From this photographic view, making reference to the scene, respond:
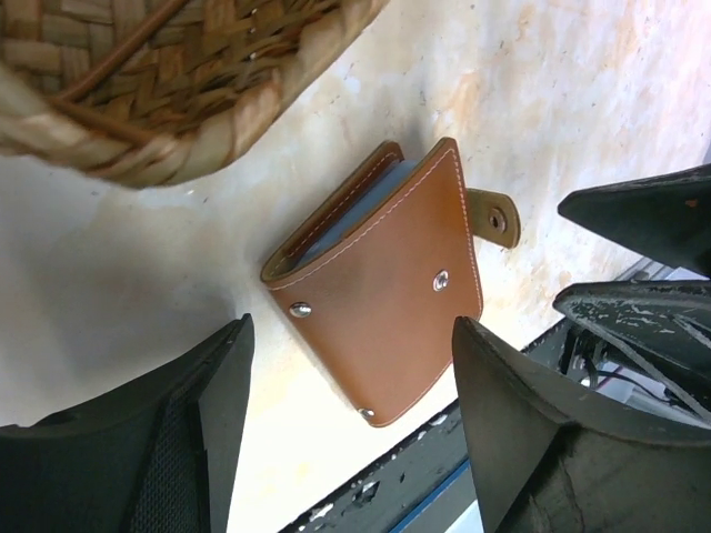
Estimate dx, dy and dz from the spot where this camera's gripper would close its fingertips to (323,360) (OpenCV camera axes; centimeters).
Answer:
(-1.0, 1.4, 2.4)

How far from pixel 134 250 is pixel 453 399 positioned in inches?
8.90

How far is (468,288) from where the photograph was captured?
20.9 centimetres

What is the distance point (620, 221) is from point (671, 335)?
2.11 inches

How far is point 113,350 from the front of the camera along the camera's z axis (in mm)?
123

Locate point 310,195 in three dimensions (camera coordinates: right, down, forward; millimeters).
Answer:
(-15, -23, 154)

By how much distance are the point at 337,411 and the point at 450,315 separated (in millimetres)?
64

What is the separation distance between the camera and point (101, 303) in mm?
117

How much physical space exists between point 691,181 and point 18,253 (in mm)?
212

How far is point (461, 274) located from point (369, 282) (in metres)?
0.054

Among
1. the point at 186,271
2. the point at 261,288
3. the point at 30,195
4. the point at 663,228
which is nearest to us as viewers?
the point at 30,195

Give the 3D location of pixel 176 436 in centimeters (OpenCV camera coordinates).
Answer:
(-3.2, 3.0, 8.4)

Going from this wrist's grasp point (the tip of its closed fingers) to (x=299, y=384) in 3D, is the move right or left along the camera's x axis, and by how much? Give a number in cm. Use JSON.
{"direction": "left", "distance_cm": 2.0}

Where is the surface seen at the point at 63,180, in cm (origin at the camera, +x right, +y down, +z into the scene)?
(-6.3, -1.9, 10.2)

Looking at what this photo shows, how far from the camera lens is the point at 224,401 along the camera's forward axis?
0.113 metres

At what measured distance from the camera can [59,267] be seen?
10.7cm

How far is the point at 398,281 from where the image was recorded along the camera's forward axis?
17.3cm

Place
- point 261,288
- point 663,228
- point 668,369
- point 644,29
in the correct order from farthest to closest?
point 644,29 → point 663,228 → point 668,369 → point 261,288

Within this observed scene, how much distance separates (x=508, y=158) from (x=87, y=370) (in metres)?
0.203

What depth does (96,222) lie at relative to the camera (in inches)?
4.31

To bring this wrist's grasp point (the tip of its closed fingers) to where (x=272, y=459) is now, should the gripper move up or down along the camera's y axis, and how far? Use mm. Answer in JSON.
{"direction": "down", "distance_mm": 56}

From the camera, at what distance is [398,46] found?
159 millimetres

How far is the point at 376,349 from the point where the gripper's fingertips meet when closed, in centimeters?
3.5

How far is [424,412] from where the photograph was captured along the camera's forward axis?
27.0cm

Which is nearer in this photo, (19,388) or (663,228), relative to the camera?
(19,388)

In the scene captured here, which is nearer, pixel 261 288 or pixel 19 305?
pixel 19 305

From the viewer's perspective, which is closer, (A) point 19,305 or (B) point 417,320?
(A) point 19,305
